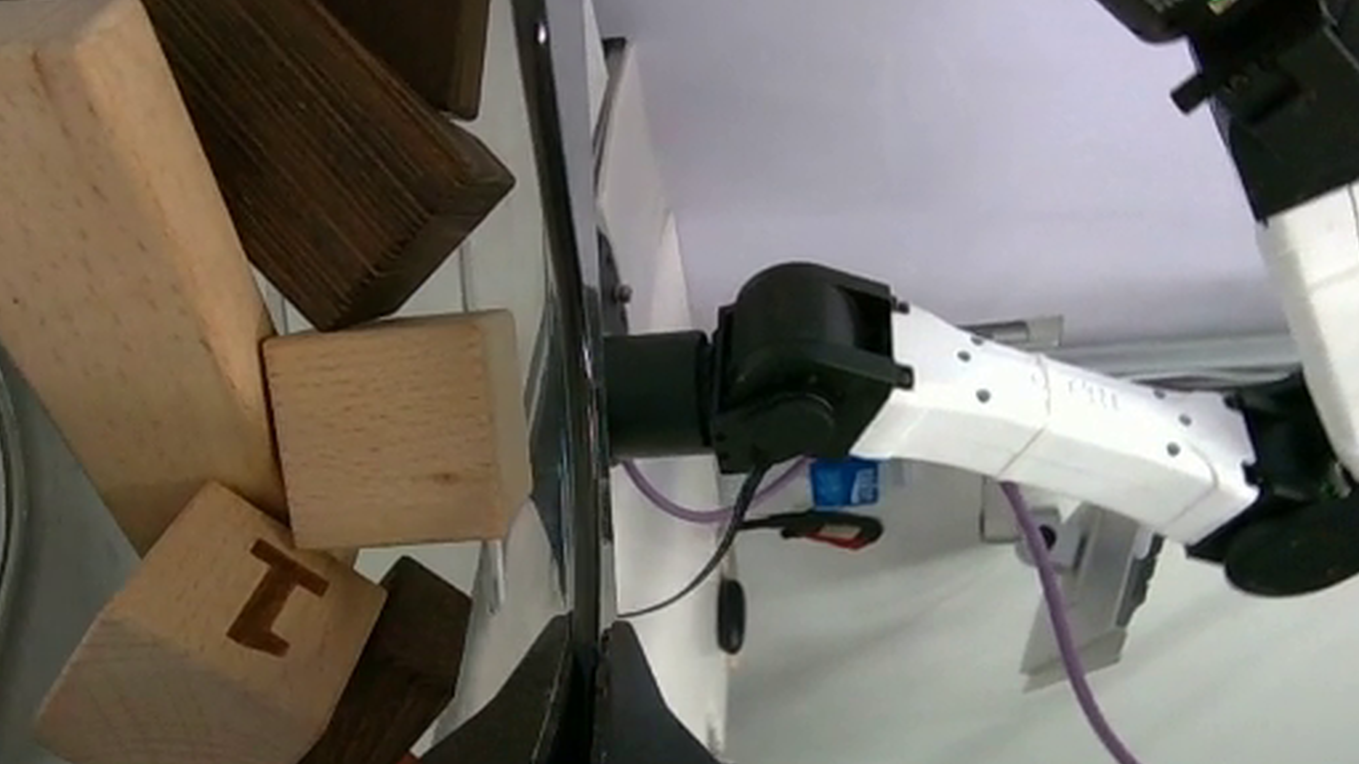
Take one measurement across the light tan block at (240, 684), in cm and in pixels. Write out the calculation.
True size ≈ 3.0 cm
Edges: (113, 603), (319, 735)
Size in the image = sqrt((319 - 113)^2 + (735 - 603)^2) = 245 px
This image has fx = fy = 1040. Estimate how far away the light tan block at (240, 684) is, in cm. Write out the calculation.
Distance from the camera = focal length * true size / size in the image = 1040 * 3.0 / 245 = 12.7 cm
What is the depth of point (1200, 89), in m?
0.34
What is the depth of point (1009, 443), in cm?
47.4
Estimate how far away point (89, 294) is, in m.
0.12
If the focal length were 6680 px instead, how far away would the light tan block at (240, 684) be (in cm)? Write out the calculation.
Distance from the camera = focal length * true size / size in the image = 6680 * 3.0 / 245 = 81.8 cm
